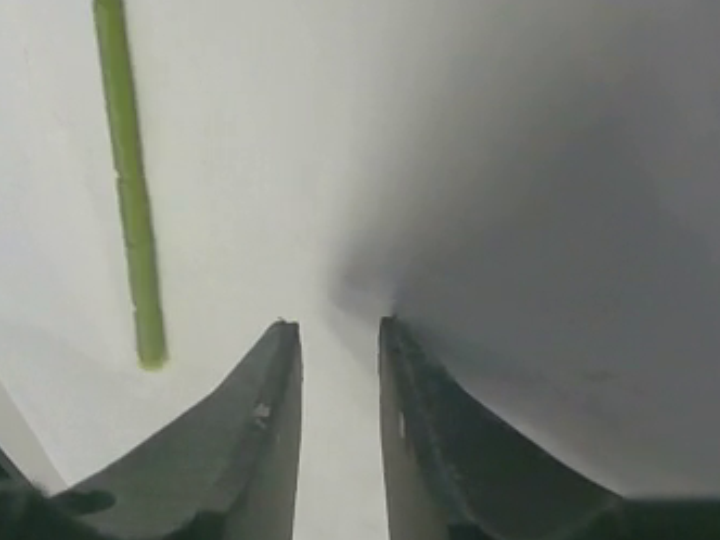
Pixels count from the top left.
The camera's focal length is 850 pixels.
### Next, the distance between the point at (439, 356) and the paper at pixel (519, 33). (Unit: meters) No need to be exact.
Around 0.06 meters.

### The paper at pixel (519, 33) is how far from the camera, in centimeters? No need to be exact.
Around 11 centimeters.

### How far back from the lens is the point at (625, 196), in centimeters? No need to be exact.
Around 11 centimeters.

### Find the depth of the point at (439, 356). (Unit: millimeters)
Around 148 millimeters.

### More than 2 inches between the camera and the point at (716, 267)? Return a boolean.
True

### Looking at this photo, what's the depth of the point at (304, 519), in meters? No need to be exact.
Around 0.20 meters.

